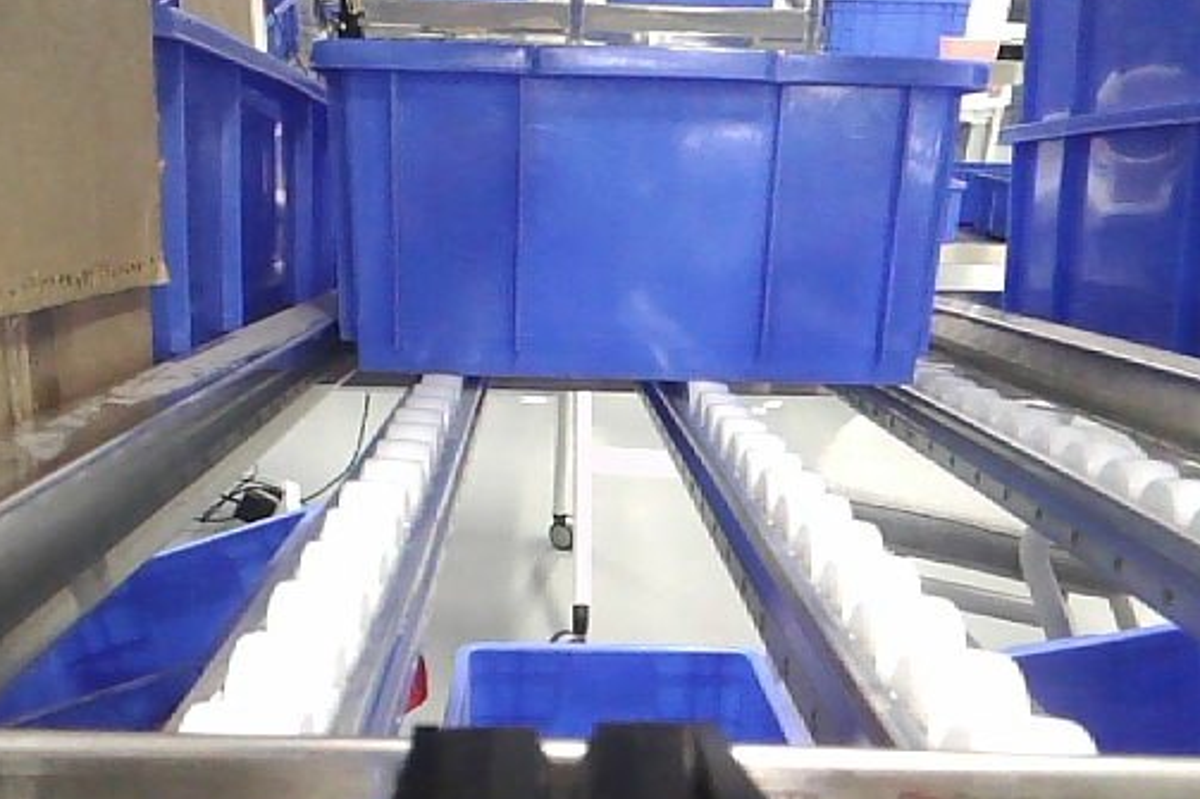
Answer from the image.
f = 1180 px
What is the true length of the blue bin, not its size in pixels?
I'd say 339 mm.
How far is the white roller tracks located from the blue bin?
I'd say 379 mm.
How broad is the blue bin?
The blue bin: about 177 mm.
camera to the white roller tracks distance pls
Roughly 336 mm.
